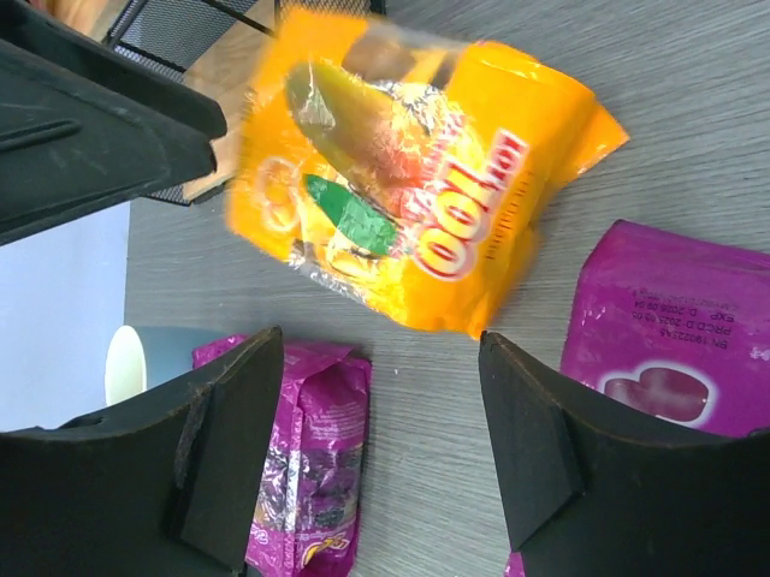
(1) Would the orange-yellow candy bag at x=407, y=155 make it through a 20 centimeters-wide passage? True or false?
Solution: true
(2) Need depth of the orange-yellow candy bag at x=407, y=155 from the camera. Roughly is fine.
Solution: 21 centimeters
